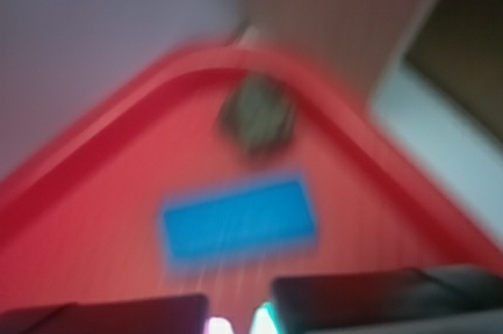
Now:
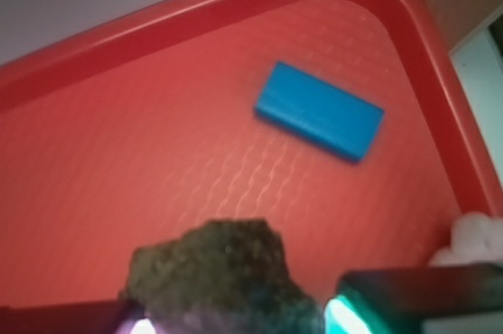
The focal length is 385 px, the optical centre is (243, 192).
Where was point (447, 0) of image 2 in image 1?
[338, 52]
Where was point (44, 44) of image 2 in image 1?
out of view
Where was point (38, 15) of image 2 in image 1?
out of view
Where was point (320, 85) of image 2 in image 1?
[230, 207]
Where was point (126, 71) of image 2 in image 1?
out of view
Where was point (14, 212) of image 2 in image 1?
out of view
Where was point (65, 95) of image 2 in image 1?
out of view
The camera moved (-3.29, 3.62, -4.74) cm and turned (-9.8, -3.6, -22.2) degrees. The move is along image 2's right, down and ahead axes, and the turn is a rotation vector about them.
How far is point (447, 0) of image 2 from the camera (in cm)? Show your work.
In image 1: (338, 52)
Lens distortion: too large to triangulate
Depth by eye ≈ 17.8 cm
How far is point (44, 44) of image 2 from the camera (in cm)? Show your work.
In image 1: out of view, so can't triangulate
Depth by eye ≈ 20.9 cm
